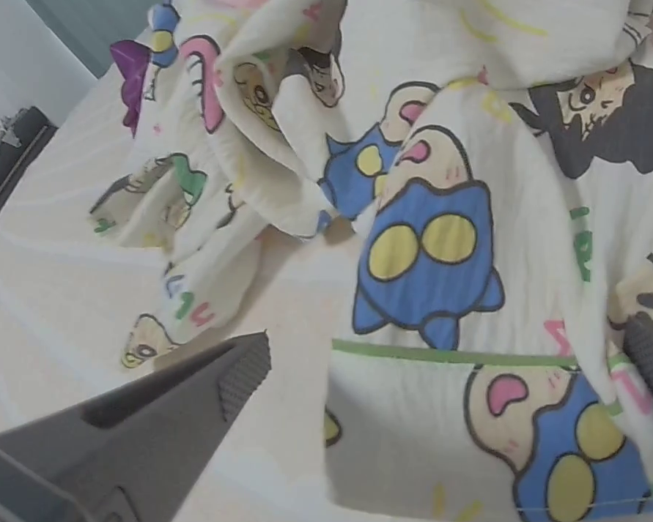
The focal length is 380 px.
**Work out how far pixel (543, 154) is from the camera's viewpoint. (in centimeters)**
8.4

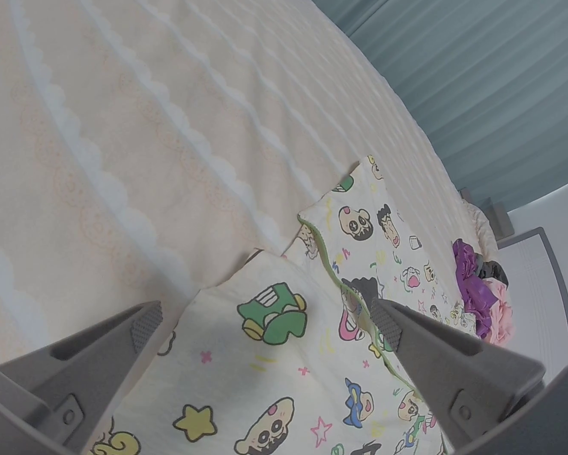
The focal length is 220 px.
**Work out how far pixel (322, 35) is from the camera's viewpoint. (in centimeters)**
53.5

